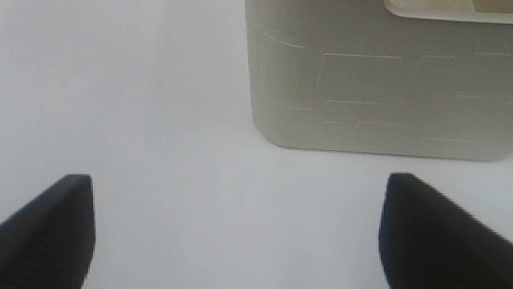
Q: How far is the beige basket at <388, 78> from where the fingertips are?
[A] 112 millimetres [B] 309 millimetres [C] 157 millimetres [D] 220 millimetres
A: [D]
